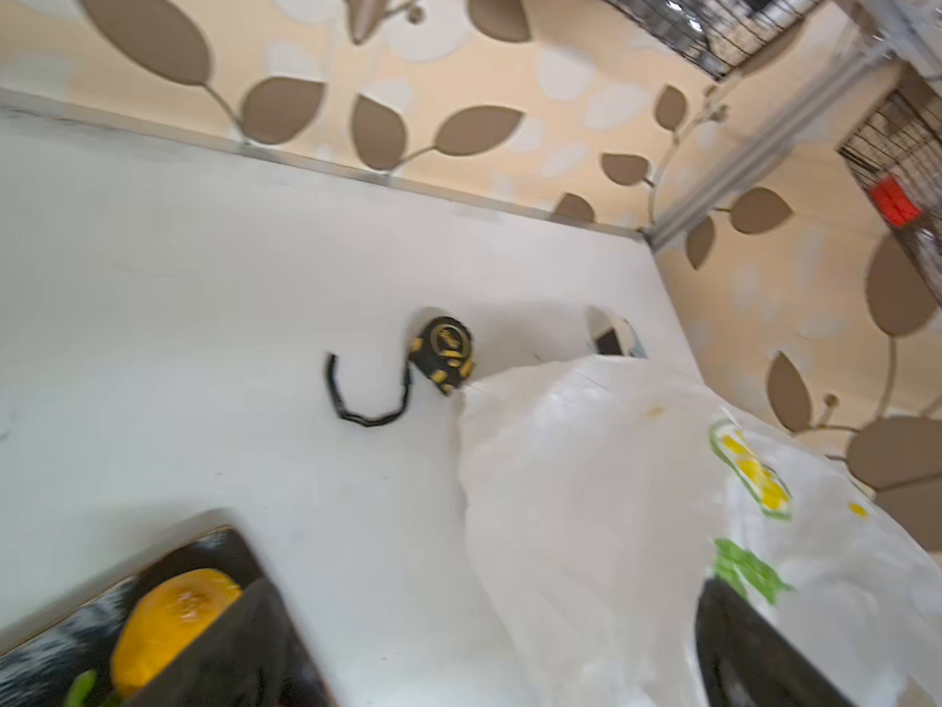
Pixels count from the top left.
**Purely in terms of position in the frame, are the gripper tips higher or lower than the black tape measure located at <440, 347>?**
lower

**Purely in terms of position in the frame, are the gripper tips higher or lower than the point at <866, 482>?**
lower

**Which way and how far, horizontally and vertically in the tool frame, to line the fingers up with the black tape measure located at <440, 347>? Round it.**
0.05 m to the left / 0.13 m down

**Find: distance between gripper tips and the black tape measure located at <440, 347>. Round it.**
roughly 0.38 m

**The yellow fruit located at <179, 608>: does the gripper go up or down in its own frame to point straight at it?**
down

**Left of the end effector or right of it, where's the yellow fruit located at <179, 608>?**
left

